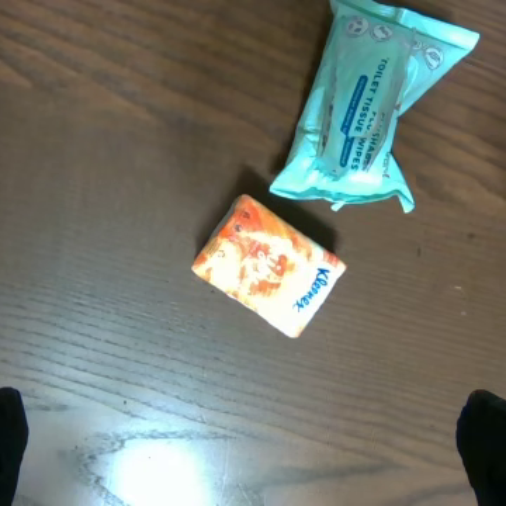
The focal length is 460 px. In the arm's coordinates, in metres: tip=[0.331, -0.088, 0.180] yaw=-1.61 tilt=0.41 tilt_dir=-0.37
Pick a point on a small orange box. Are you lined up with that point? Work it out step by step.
Small orange box: at (262, 262)
Where the gripper would land: (194, 287)
Offset right in the picture ≈ 0.036 m
Offset up in the picture ≈ 0.019 m
Picture right, in the arm's axes = (cos(yaw), sin(yaw)) = (cos(-1.61), sin(-1.61)) = (-0.039, -0.999)
Picture up, in the arm's axes = (-sin(yaw), cos(yaw)) = (0.999, -0.039)
Move = offset right * picture right + offset up * picture up = 0.036 * (-0.039, -0.999) + 0.019 * (0.999, -0.039) = (0.018, -0.037) m
New position = tip + move = (0.331, -0.088) + (0.018, -0.037) = (0.349, -0.125) m
Distance to move = sqrt(0.018^2 + (-0.037)^2) = 0.041 m
Lined up (within 0.02 m)? 0.041 >= 0.02, so no
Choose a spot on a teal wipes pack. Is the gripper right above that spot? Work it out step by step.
Teal wipes pack: at (394, 49)
Where the gripper would land: (194, 287)
Offset right in the picture ≈ 0.103 m
Offset up in the picture ≈ 0.134 m
Picture right, in the arm's axes = (cos(yaw), sin(yaw)) = (cos(-1.61), sin(-1.61)) = (-0.039, -0.999)
Picture up, in the arm's axes = (-sin(yaw), cos(yaw)) = (0.999, -0.039)
Move = offset right * picture right + offset up * picture up = 0.103 * (-0.039, -0.999) + 0.134 * (0.999, -0.039) = (0.130, -0.108) m
New position = tip + move = (0.331, -0.088) + (0.130, -0.108) = (0.461, -0.196) m
Distance to move = sqrt(0.130^2 + (-0.108)^2) = 0.169 m
Lined up (within 0.02 m)? 0.169 >= 0.02, so no
